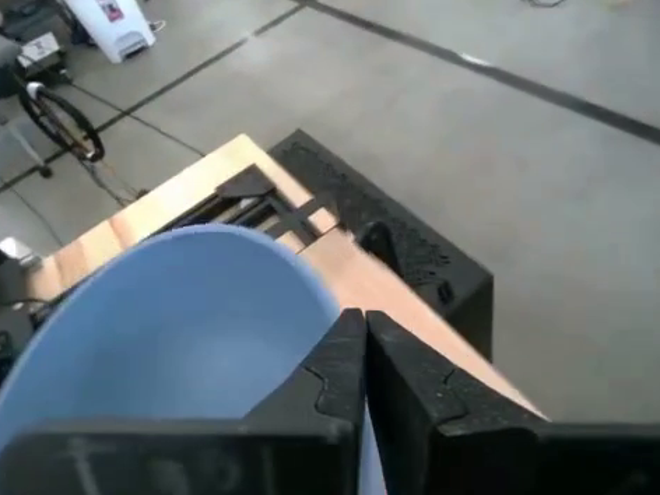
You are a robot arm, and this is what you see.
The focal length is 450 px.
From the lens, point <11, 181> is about 98 in away.
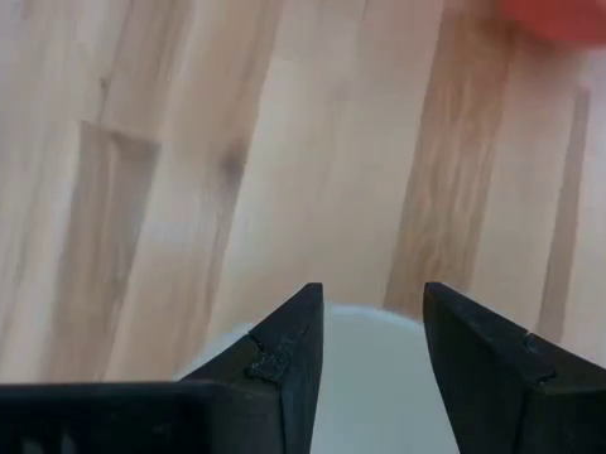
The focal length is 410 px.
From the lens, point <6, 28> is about 9 in away.
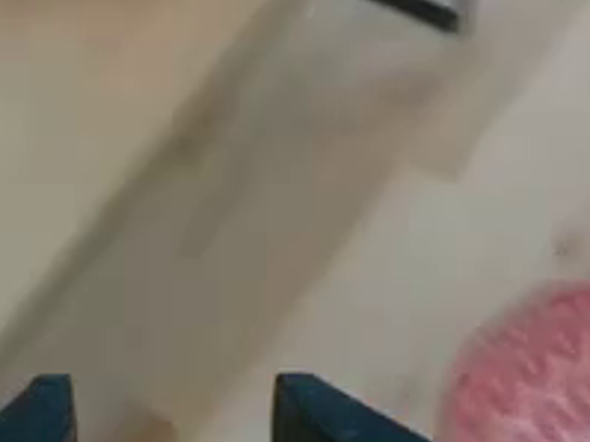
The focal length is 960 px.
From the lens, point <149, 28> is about 11 in away.
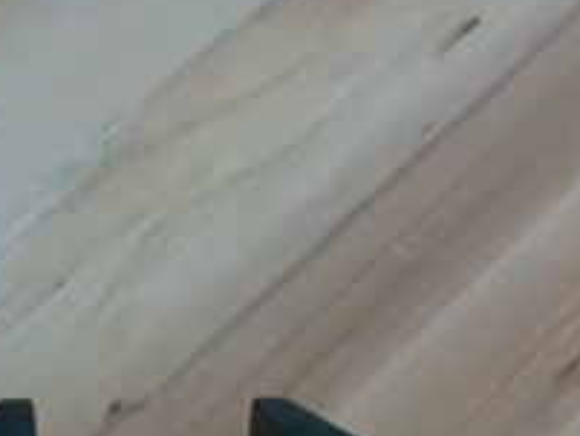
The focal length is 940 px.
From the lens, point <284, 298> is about 9 in away.
